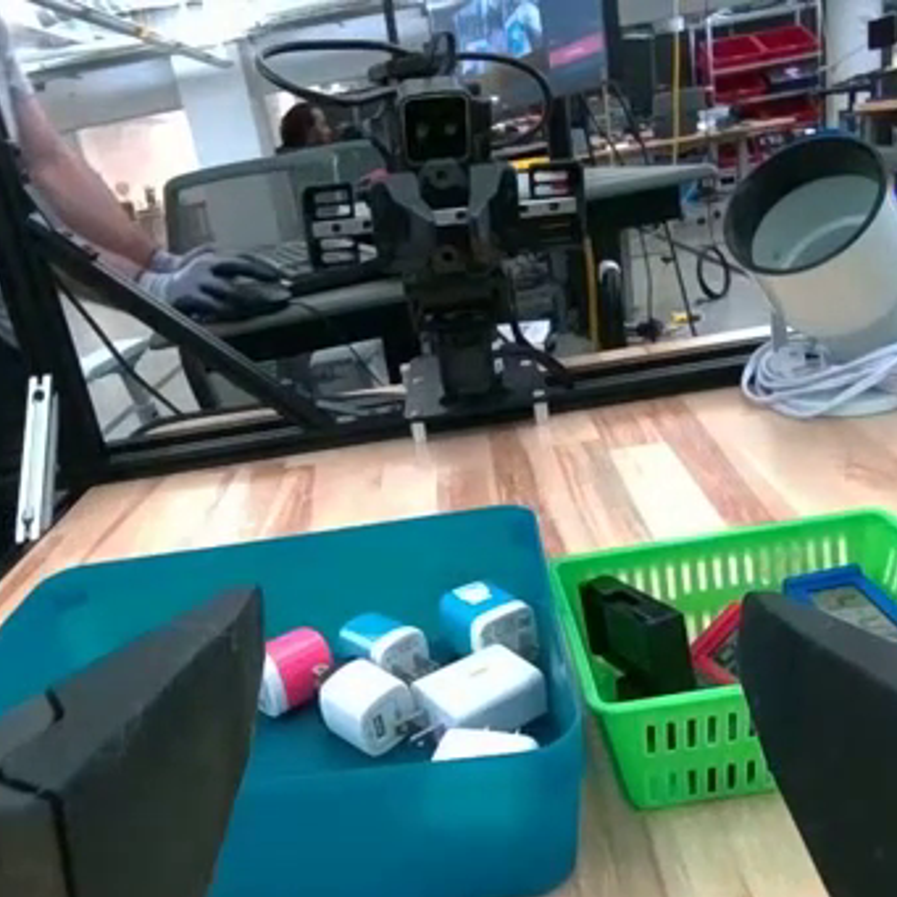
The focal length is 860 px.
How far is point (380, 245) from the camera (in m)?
0.548
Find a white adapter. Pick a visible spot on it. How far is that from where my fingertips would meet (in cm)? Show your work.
Where the fingertips would meet: pixel (509, 626), depth ≈ 10.9 cm
White adapter: pixel (485, 693), depth ≈ 35.7 cm
Forward = object depth - fingertip depth = 35.7 - 10.9 = 24.8 cm
Right of the fingertips ≈ 1.4 cm
Down from the fingertips ≈ 7.0 cm
Straight-line distance = sqrt(forward^2 + right^2 + down^2) = sqrt(24.8^2 + 1.4^2 + 7.0^2) = 25.8 cm
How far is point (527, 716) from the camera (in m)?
0.361
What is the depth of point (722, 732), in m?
0.292
